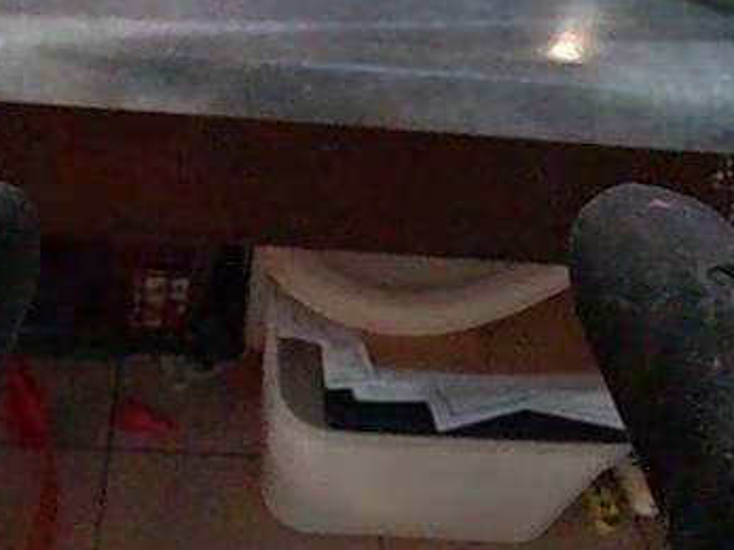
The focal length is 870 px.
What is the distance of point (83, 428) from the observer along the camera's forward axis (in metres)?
0.858

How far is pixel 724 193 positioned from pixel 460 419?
0.545 metres

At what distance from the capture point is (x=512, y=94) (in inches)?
8.34

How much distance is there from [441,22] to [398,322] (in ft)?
1.678

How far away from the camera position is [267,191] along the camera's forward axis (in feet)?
0.769

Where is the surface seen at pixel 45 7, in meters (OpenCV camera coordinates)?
(-0.077, -0.064, 0.192)

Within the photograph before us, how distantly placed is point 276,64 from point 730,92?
114 millimetres

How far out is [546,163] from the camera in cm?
23.4

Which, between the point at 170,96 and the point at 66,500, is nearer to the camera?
the point at 170,96

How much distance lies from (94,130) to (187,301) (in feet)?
2.304

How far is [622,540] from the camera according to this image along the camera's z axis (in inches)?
37.23

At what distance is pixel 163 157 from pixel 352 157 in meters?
0.050

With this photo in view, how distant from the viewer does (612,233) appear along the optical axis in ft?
0.317

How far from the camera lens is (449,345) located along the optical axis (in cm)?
74.8

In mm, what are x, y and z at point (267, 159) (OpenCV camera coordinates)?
(-26, -31, 225)

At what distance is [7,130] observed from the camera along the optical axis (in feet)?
0.688

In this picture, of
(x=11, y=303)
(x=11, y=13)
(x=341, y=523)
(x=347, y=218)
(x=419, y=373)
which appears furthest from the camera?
(x=341, y=523)

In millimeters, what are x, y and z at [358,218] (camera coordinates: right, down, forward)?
(-3, -16, 245)

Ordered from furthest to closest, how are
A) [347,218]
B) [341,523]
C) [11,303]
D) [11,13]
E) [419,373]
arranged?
[341,523]
[419,373]
[347,218]
[11,13]
[11,303]

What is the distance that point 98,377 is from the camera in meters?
0.889

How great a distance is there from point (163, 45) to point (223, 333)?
74.9 centimetres

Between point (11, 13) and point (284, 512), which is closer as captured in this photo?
point (11, 13)
